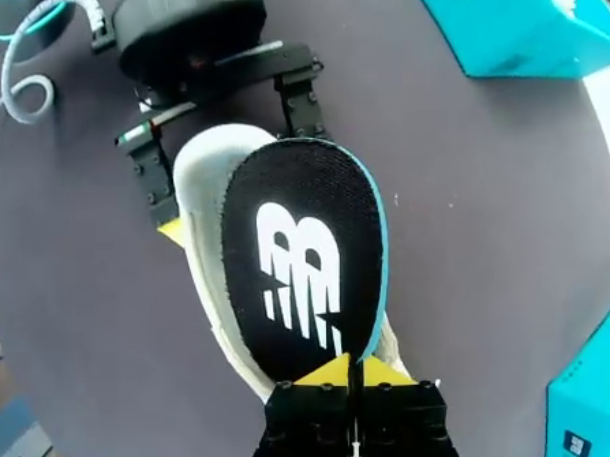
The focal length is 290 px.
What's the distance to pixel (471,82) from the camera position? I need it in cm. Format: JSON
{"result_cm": 24.3}

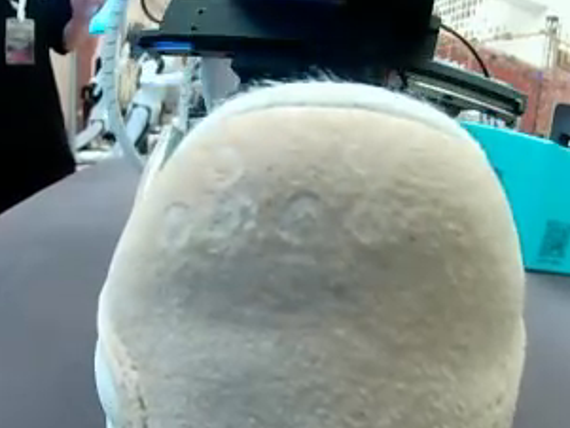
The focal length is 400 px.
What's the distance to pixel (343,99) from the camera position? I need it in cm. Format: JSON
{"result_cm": 5.7}

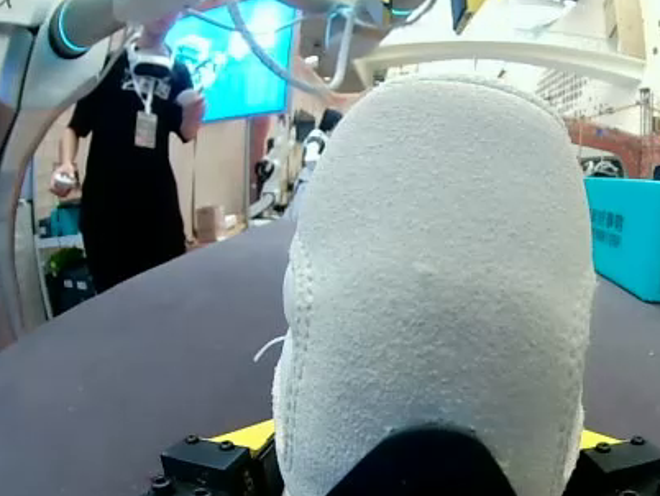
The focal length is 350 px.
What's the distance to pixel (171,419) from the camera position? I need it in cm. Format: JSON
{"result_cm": 14.9}

